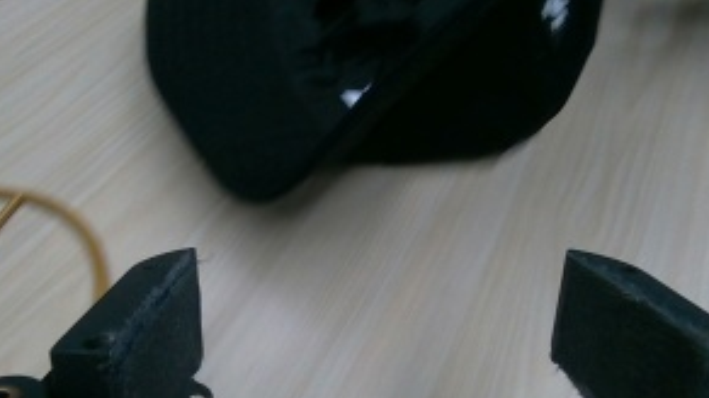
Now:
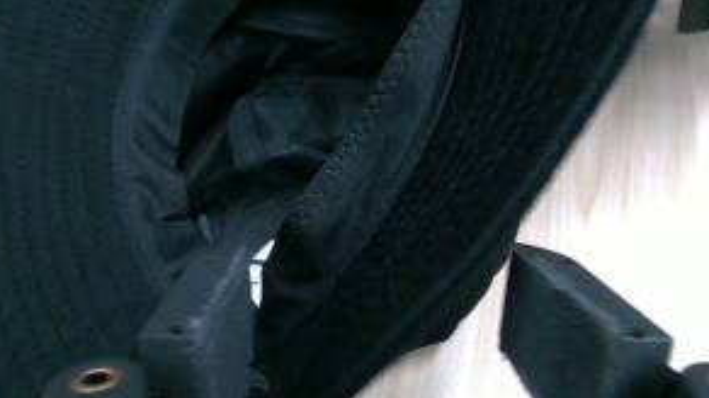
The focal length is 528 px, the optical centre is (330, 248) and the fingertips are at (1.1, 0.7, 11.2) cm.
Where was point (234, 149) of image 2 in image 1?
[361, 12]
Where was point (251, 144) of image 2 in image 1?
[374, 10]
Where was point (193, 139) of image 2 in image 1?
[330, 4]
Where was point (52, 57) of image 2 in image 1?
out of view
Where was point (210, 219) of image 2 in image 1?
[332, 59]
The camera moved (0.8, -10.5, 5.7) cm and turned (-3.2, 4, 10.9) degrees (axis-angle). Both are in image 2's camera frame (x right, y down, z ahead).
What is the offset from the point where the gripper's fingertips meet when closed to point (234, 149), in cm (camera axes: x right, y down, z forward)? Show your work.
In image 1: (361, 12)
Lens distortion: small
With the camera's turn undone = (361, 12) rotated by (3.2, -4, -10.9) degrees = (275, -23)
Shift in y = -23 − 149 = -172 px
Pixels from centre = -23 − 248 = -271 px
Depth = (focal length × move down − pixels from centre × move ahead) / shift = (528 × (-10.5) − (-271) × 5.7) / (-172) = (-5544 − (-1544.7)) / (-172) = -3999.3 / (-172) = 23.3 cm
Right of the camera = (x − centre x) × depth / focal length = (234 − 330) × 23.3 / 528 = -4.2 cm
Down from the camera = (y − centre y) × depth / focal length = (149 − 248) × 23.3 / 528 = -4.4 cm
Offset = (right, down, depth) − fingertips = (-4.2, -4.4, 23.3) − (1.1, 0.7, 11.2) = (-5.3, -5.1, 12.1) cm
Between the fingers? no
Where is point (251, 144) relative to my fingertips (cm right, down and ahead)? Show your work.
In image 1: (374, 10)
Lens distortion: small
With the camera's turn undone = (374, 10) rotated by (3.2, -4, -10.9) degrees = (288, -27)
Shift in y = -27 − 144 = -171 px
Pixels from centre = -27 − 248 = -275 px
Depth = (focal length × move down − pixels from centre × move ahead) / shift = (528 × (-10.5) − (-275) × 5.7) / (-171) = (-5544 − (-1567.5)) / (-171) = -3976.5 / (-171) = 23.3 cm
Right of the camera = (x − centre x) × depth / focal length = (251 − 330) × 23.3 / 528 = -3.5 cm
Down from the camera = (y − centre y) × depth / focal length = (144 − 248) × 23.3 / 528 = -4.6 cm
Offset = (right, down, depth) − fingertips = (-3.5, -4.6, 23.3) − (1.1, 0.7, 11.2) = (-4.6, -5.3, 12.1) cm
Between the fingers? no
